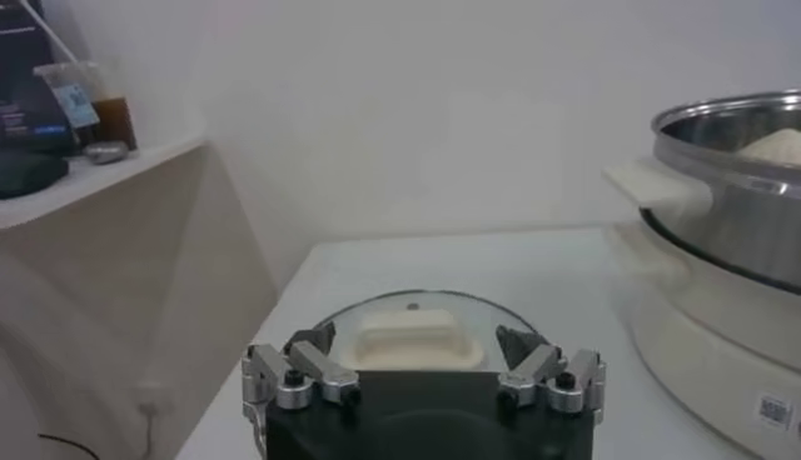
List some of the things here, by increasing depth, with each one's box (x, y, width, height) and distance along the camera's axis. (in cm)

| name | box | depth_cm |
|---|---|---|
| white electric cooker | [606, 90, 195, 370] | 26.6 |
| glass pot lid | [652, 90, 149, 109] | 38.7 |
| glass pot lid | [315, 290, 231, 82] | 39.6 |
| white wall shelf | [0, 131, 205, 99] | 48.5 |
| white power outlet | [134, 381, 41, 35] | 96.6 |

